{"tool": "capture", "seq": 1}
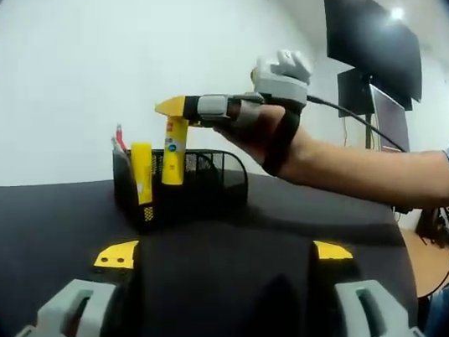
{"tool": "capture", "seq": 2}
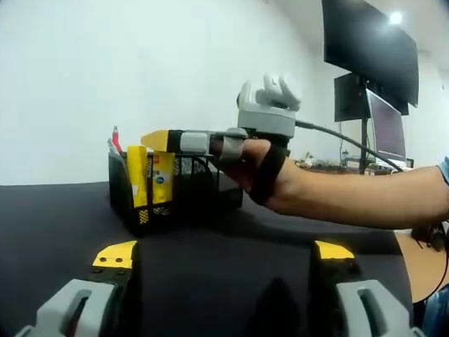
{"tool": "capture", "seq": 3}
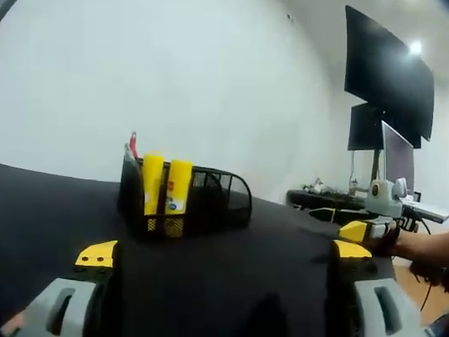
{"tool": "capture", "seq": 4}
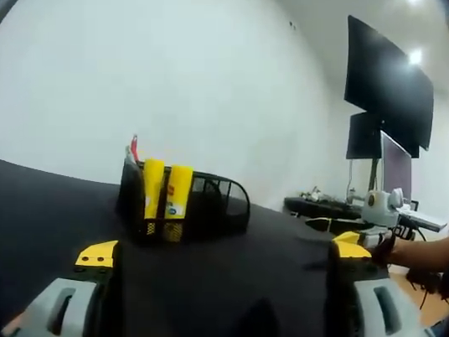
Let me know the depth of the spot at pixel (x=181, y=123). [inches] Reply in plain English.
The camera depth at the spot at pixel (x=181, y=123) is 25.5 in.

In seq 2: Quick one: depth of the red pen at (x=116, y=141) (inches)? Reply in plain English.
The camera sees the red pen at (x=116, y=141) at a depth of 10.5 in.

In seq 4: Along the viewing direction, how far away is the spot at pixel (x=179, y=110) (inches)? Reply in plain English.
The camera sees the spot at pixel (x=179, y=110) at a depth of 24.9 in.

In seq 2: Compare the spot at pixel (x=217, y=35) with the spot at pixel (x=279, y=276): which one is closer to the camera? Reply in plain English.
Checking the spot at pixel (x=217, y=35) against the spot at pixel (x=279, y=276), the one with less depth is the spot at pixel (x=279, y=276).

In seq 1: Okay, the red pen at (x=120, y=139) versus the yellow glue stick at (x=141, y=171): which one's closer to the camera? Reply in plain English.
From the camera's viewpoint, the closer of the red pen at (x=120, y=139) and the yellow glue stick at (x=141, y=171) is the yellow glue stick.

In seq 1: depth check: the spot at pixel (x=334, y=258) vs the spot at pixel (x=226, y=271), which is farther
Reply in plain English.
Of the two, the spot at pixel (x=334, y=258) and the spot at pixel (x=226, y=271), the farther is the spot at pixel (x=226, y=271).

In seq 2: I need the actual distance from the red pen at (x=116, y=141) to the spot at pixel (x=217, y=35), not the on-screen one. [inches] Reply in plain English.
The segment joining the red pen at (x=116, y=141) and the spot at pixel (x=217, y=35) has a length of 32.8 in.

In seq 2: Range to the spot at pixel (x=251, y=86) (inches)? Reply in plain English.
From where the picture was taken, the spot at pixel (x=251, y=86) is about 7.4 in away.

